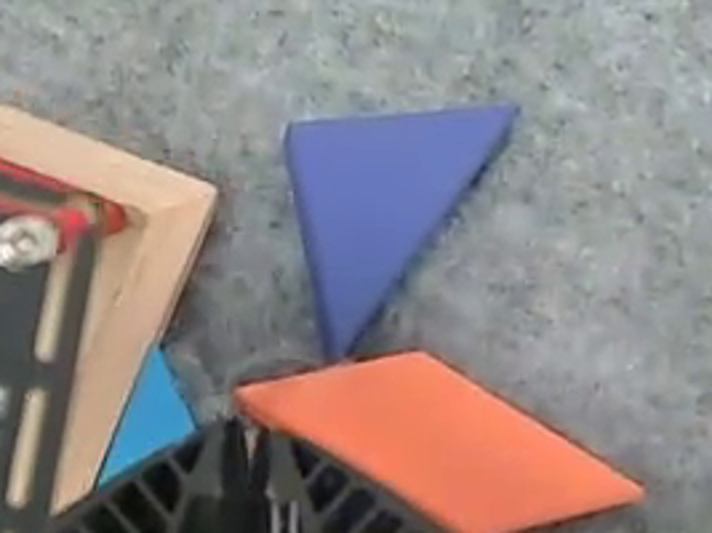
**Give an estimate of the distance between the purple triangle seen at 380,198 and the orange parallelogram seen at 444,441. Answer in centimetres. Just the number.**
5.0

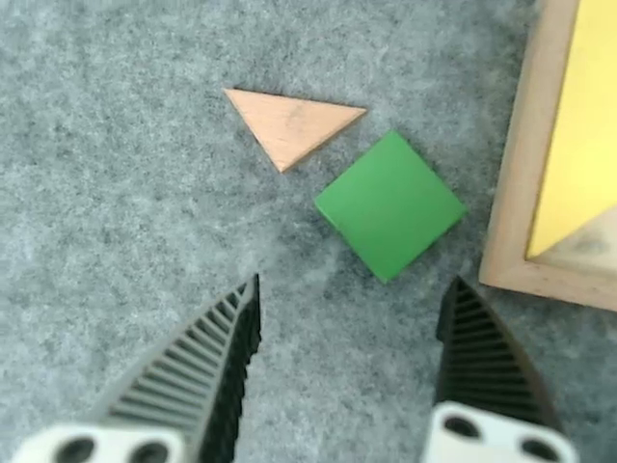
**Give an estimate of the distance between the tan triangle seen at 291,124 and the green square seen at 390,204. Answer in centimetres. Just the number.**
4.3

